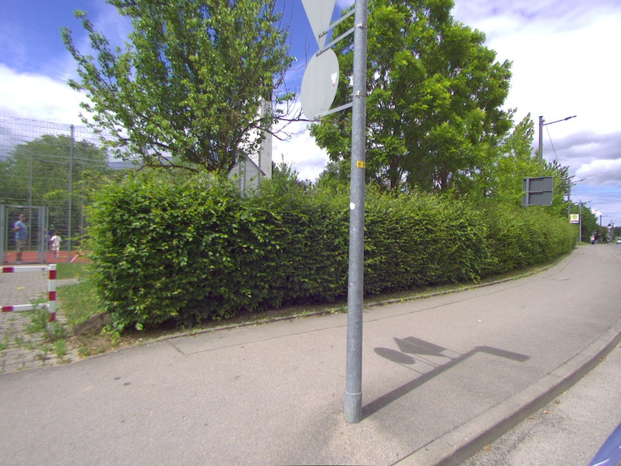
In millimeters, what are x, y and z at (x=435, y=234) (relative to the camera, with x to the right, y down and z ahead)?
(2647, 27, 8049)

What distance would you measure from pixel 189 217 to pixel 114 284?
1.16 meters

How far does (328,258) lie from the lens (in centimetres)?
652

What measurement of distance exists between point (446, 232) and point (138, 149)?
658 centimetres

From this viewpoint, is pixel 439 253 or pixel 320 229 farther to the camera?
pixel 439 253

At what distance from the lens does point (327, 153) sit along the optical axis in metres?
11.0

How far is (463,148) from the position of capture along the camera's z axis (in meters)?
9.85

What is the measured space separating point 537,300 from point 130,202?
7593mm

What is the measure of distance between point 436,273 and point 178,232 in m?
6.01

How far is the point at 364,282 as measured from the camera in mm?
7172

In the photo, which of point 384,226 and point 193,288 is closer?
point 193,288

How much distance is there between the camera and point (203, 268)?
5.19m

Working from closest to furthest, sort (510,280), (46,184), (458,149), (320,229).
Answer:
(320,229) → (458,149) → (510,280) → (46,184)

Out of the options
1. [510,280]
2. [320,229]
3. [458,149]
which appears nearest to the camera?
[320,229]

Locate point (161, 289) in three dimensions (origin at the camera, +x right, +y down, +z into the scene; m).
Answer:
(-1.86, 0.68, 4.91)

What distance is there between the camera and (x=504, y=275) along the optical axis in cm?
1103

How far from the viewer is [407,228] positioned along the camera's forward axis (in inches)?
324

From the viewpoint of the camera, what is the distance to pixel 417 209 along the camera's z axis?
334 inches

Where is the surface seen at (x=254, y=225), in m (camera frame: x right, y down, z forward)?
(-0.80, -0.10, 5.56)

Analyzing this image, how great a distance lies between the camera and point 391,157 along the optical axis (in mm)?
11484

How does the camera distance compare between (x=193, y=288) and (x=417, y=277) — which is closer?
(x=193, y=288)

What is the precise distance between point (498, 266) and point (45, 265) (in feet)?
36.1

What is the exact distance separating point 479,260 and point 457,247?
4.20ft
